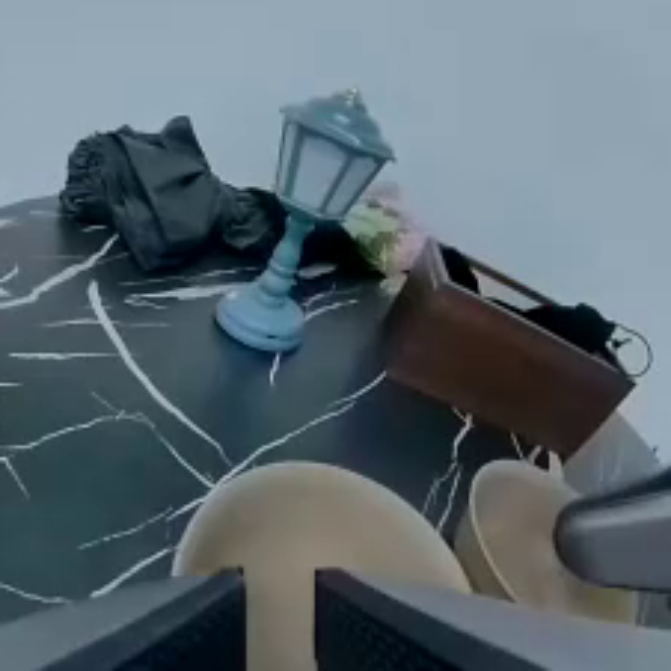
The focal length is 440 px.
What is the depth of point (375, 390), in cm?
35.1
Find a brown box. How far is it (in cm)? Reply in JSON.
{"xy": [461, 348], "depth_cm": 34.1}
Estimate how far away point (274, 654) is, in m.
0.16
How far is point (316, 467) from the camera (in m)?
0.19
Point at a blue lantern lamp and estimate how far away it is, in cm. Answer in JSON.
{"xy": [336, 149], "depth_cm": 25.6}
